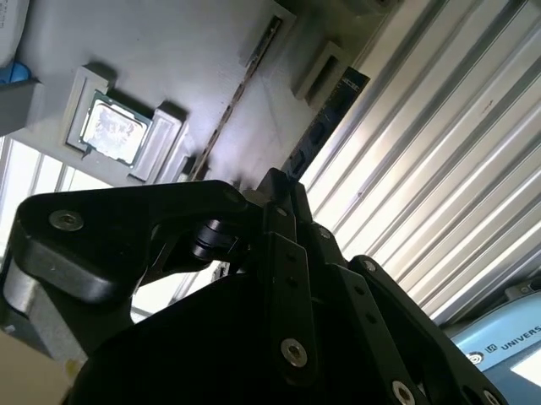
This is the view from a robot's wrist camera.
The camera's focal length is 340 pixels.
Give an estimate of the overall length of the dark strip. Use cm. 5
